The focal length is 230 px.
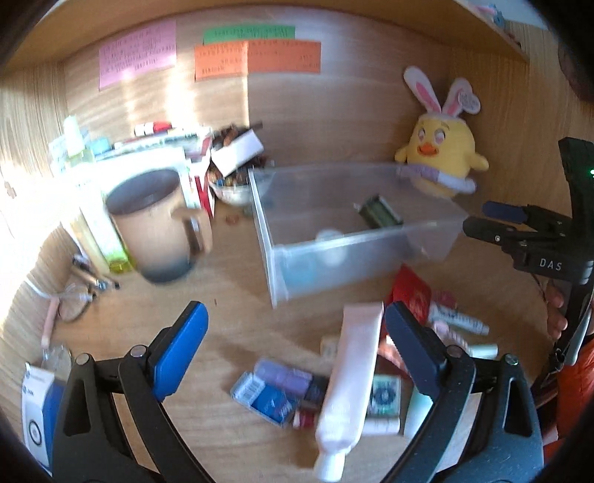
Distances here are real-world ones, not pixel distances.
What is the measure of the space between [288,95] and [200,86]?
0.492 feet

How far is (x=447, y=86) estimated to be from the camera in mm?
353

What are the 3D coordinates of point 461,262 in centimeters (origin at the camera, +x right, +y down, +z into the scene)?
(24.6, 3.3, 27.4)

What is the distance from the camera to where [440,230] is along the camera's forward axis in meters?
0.229

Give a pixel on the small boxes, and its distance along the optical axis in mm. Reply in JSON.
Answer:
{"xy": [275, 393], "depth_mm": 152}

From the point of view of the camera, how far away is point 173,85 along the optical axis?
265 mm

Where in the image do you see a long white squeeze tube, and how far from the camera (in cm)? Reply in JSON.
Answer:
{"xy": [351, 375], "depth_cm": 14.0}

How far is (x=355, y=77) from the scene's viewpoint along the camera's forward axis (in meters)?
0.332

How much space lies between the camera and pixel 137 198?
179 millimetres

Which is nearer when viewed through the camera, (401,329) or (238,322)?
(401,329)

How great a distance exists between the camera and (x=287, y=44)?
0.886ft

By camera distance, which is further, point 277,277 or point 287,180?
point 287,180

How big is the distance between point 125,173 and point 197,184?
0.342 feet

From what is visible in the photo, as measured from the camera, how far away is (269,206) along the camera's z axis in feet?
1.108

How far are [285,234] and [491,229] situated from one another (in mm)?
250

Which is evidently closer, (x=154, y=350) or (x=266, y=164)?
(x=154, y=350)

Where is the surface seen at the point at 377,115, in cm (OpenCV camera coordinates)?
(16.3, -25.3, 39.3)

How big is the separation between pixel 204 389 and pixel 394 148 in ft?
1.769

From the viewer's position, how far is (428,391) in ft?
0.178
